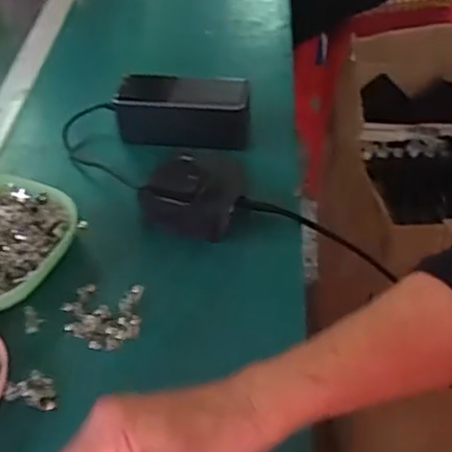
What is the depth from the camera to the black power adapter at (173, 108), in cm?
64.1
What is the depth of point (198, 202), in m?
0.532
